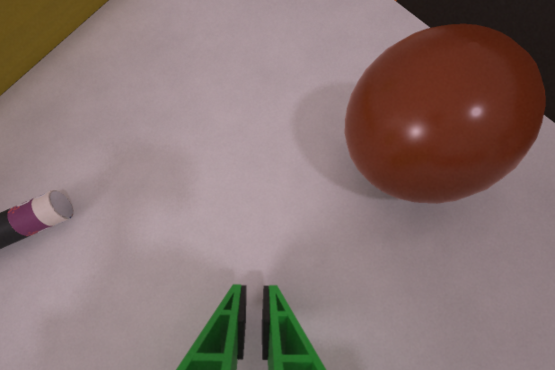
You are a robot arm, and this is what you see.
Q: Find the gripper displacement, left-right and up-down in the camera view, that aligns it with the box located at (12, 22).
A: left: 14.3 centimeters and up: 10.8 centimeters
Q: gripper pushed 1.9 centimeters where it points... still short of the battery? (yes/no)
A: yes
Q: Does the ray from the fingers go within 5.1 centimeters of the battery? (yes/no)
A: no
